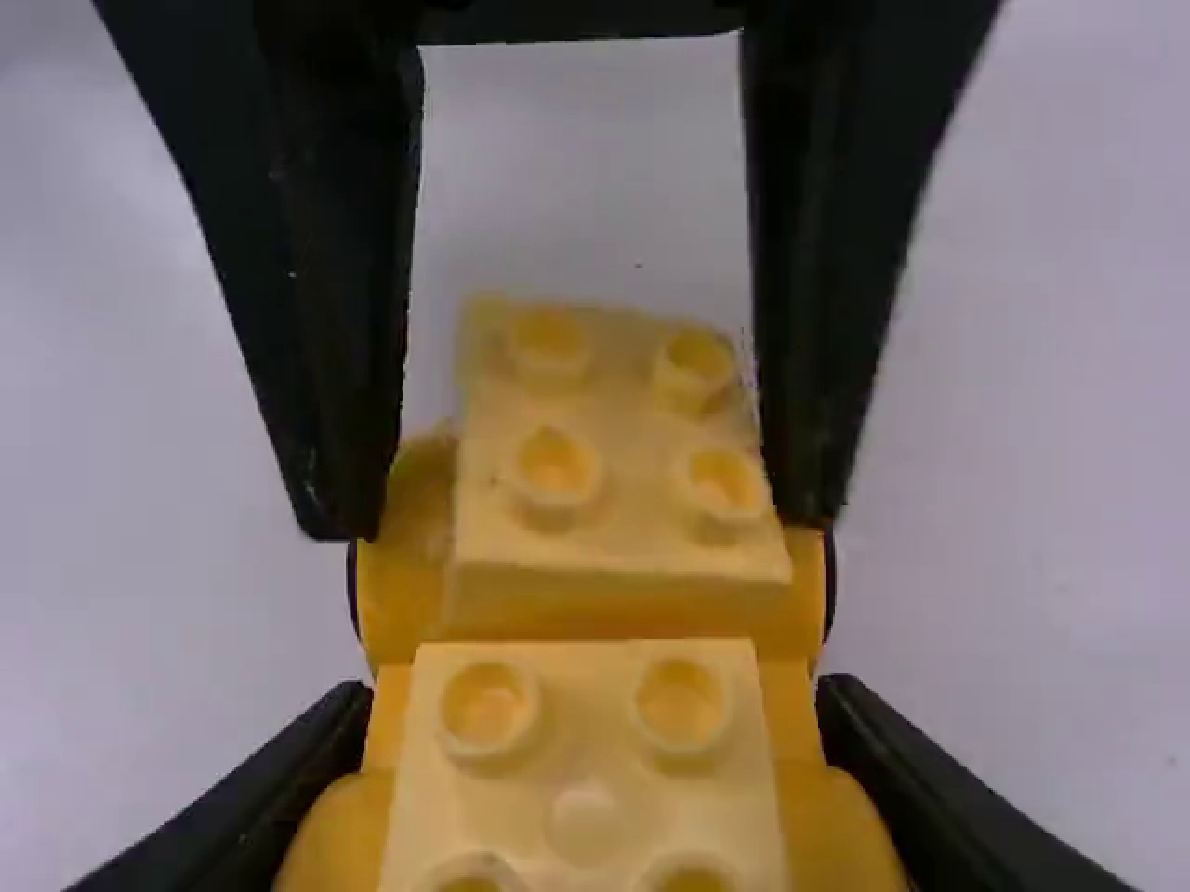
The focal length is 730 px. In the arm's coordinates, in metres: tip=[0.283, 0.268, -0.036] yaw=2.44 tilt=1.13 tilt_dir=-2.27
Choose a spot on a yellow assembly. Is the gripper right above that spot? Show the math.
Yellow assembly: at (584, 809)
Spot straight below the gripper: (602, 721)
Error right in the picture ~ -0.001 m
Error up in the picture ~ -0.018 m
Picture right, in the arm's axes = (cos(yaw), sin(yaw)) = (cos(2.44), sin(2.44)) = (-0.764, 0.645)
Picture up, in the arm's axes = (-sin(yaw), cos(yaw)) = (-0.645, -0.764)
Move = error right * picture right + error up * picture up = -0.001 * (-0.764, 0.645) + (-0.018) * (-0.645, -0.764) = (0.012, 0.013) m
Target = tip + move = (0.283, 0.268) + (0.012, 0.013) = (0.295, 0.281) m
Distance to move = sqrt(0.012**2 + 0.013**2) = 0.018 m
Lined up (within 0.02 m)? 0.018 < 0.02, so yes
